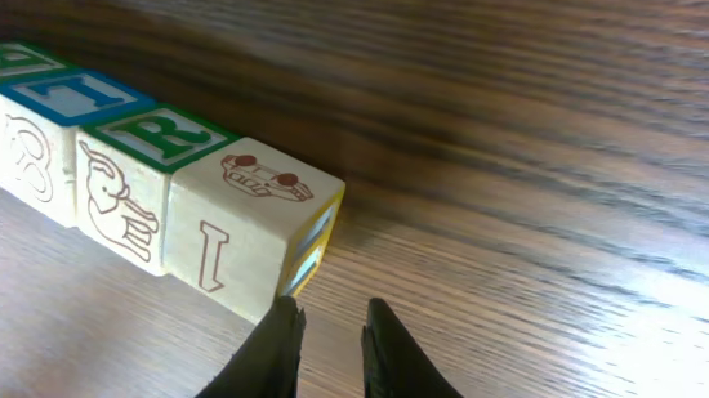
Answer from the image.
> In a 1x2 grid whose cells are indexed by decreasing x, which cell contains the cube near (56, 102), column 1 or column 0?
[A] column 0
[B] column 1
[B] column 1
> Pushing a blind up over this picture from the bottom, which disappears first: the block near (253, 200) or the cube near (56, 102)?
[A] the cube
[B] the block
[B] the block
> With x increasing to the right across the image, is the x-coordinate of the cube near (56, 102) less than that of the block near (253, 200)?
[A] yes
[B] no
[A] yes
